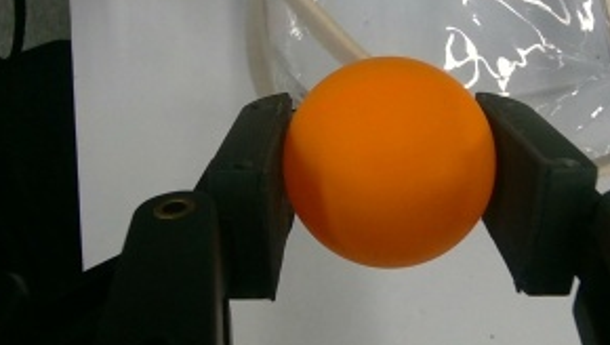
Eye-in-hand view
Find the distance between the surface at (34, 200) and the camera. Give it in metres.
0.472 m
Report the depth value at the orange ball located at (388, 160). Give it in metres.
0.084 m
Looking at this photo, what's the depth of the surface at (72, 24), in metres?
0.372 m
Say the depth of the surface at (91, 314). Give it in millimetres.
72 mm
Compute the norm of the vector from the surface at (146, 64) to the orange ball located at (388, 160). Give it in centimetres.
31.8 cm
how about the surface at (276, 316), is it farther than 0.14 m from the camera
yep
